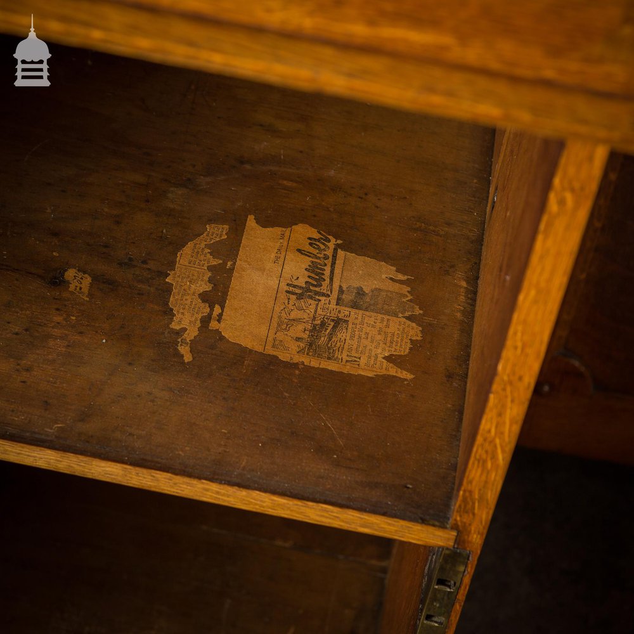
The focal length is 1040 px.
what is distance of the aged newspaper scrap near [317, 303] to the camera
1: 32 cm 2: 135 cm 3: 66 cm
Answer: 3
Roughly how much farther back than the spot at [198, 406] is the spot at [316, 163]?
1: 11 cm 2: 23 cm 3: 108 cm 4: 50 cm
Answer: 1
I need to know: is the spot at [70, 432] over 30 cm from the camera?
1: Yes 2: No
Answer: 1
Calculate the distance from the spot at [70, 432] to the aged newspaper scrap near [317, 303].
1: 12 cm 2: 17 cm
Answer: 2
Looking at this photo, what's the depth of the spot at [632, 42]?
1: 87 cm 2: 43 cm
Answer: 2
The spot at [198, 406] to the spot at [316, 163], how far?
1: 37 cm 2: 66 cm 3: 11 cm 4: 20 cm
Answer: 4
